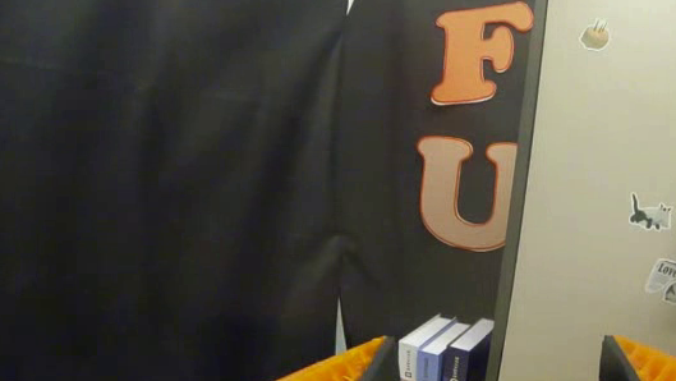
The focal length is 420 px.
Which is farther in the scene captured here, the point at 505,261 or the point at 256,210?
the point at 256,210

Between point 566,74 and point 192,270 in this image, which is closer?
point 566,74

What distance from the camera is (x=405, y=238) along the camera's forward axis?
1188 mm

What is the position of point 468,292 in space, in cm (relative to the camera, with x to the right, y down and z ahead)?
(34.2, 32.8, 107.0)

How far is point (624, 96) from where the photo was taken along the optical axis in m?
0.40

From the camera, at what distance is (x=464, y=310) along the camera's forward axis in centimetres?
108.0

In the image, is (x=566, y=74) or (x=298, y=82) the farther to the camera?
(x=298, y=82)

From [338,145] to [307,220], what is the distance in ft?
0.96

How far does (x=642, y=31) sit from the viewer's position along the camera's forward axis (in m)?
0.38

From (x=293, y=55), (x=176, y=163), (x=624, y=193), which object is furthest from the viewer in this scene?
(x=293, y=55)

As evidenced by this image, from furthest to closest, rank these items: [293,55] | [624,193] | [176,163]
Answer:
1. [293,55]
2. [176,163]
3. [624,193]

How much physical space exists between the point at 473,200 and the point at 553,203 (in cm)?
60.1

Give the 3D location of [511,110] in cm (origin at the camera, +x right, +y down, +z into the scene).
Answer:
(44.3, -23.6, 96.7)

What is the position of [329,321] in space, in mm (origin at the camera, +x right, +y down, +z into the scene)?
(-59, 477, 1287)

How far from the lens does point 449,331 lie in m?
0.67

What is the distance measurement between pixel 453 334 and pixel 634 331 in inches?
12.64

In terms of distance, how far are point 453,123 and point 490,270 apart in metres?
0.47

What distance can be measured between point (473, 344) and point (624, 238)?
314 millimetres

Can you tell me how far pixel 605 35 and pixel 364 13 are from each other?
40.85 inches

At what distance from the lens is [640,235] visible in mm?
387

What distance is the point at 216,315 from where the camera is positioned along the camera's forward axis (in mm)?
989

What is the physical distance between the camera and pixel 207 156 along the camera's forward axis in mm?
965

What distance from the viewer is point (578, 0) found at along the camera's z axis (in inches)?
16.78
